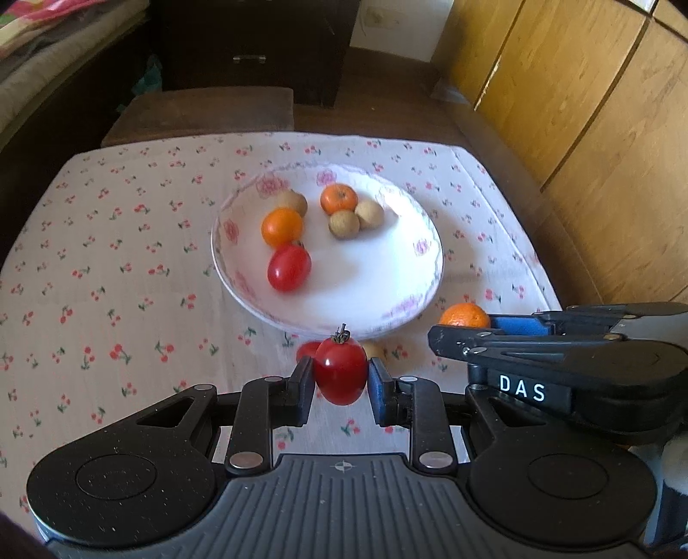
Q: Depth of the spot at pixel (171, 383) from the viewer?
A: ~19.5 centimeters
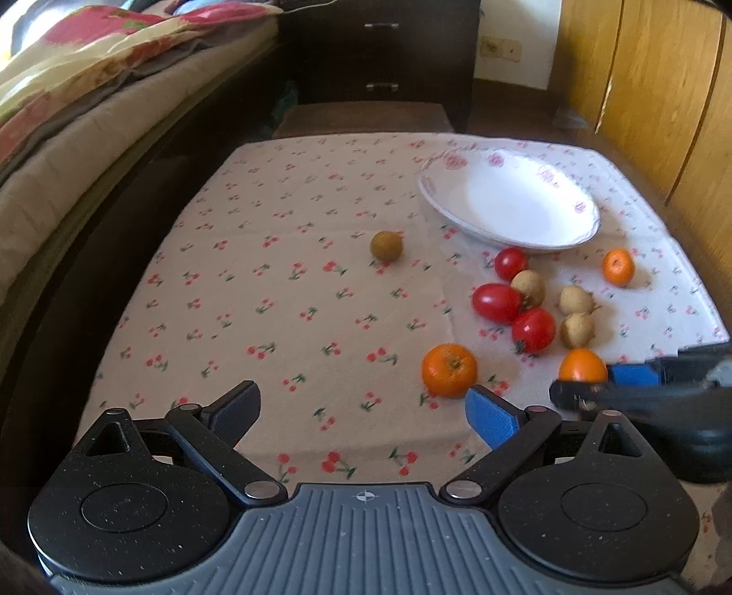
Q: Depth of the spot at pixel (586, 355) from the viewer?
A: ~18.4 centimeters
